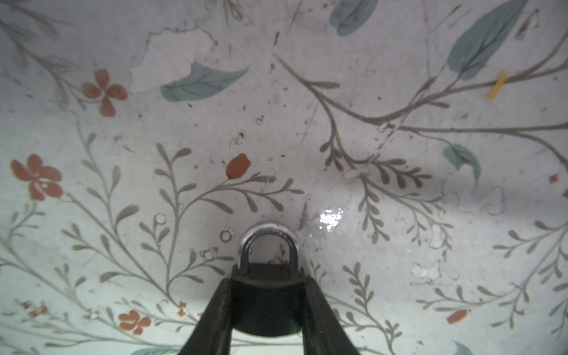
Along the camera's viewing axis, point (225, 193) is 0.084 m out.
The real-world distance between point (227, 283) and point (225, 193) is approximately 0.038 m.
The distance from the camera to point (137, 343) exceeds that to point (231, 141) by 0.030 m.
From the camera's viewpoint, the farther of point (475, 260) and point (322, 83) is point (475, 260).
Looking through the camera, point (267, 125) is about 0.076 m away.
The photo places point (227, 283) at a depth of 0.088 m.
